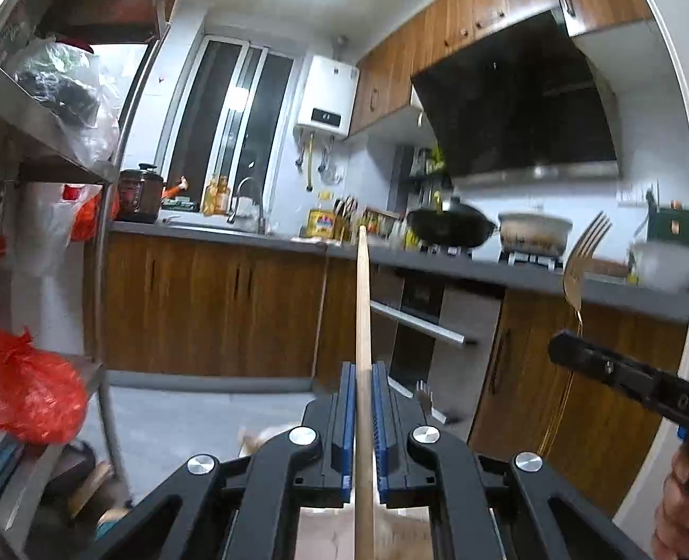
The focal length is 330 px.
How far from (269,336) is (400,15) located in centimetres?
203.9

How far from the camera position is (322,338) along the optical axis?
5.165ft

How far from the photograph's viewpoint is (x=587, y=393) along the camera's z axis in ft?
1.42

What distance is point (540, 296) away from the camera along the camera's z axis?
562mm

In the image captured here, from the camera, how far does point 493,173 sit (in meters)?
1.31

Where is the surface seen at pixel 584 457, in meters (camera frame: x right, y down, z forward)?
(0.431, 0.317, 0.402)

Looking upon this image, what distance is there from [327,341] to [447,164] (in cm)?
105.3

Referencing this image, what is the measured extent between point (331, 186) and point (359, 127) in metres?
0.44

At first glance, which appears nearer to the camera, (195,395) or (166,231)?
(166,231)

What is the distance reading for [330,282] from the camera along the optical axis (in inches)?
60.58

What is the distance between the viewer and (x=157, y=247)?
4.167ft

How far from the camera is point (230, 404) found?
54.63 inches

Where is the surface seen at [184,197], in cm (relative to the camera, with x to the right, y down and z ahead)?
(-101.9, -53.3, 185.9)

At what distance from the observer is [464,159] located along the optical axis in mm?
1386

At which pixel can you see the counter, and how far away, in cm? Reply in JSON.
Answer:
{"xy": [259, 237], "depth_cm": 144.2}

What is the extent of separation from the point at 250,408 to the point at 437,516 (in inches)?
58.99

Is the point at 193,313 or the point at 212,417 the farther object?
the point at 193,313

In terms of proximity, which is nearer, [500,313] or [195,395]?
[500,313]
